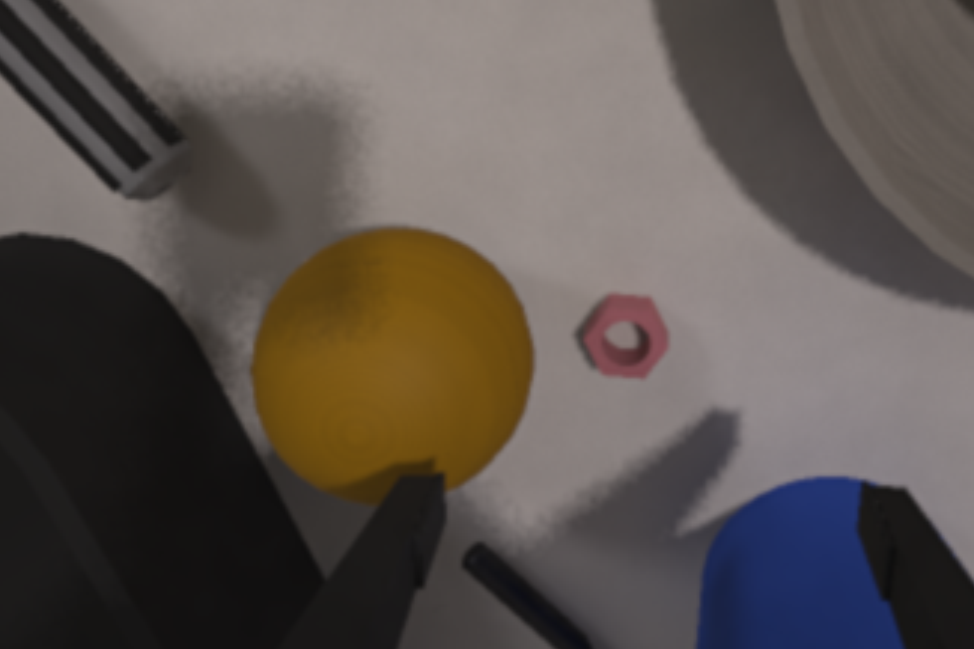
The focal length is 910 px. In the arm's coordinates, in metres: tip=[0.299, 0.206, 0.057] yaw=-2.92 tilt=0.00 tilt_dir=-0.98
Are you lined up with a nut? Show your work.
Nut: pixel (626, 358)
Spot straight below the gripper: (649, 363)
Offset right in the picture: about -0.004 m
Offset up in the picture: about 0.000 m
Picture right, in the arm's axes = (cos(yaw), sin(yaw)) = (cos(-2.92), sin(-2.92)) = (-0.976, -0.220)
Picture up, in the arm's axes = (-sin(yaw), cos(yaw)) = (0.220, -0.976)
Move = offset right * picture right + offset up * picture up = -0.004 * (-0.976, -0.220) + 0.000 * (0.220, -0.976) = (0.004, 0.001) m
Target = tip + move = (0.299, 0.206) + (0.004, 0.001) = (0.303, 0.207) m
Length of the move = sqrt(0.004^2 + 0.001^2) = 0.004 m
Lined up (within 0.02 m)? 0.004 < 0.02, so yes
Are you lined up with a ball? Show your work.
Ball: pixel (391, 364)
Spot straight below the gripper: (649, 363)
Offset right in the picture: about -0.044 m
Offset up in the picture: about 0.020 m
Picture right, in the arm's axes = (cos(yaw), sin(yaw)) = (cos(-2.92), sin(-2.92)) = (-0.976, -0.220)
Picture up, in the arm's axes = (-sin(yaw), cos(yaw)) = (0.220, -0.976)
Move = offset right * picture right + offset up * picture up = -0.044 * (-0.976, -0.220) + 0.020 * (0.220, -0.976) = (0.047, -0.010) m
Target = tip + move = (0.299, 0.206) + (0.047, -0.010) = (0.346, 0.196) m
Length of the move = sqrt(0.047^2 + (-0.010)^2) = 0.048 m
Lined up (within 0.02 m)? 0.048 >= 0.02, so no
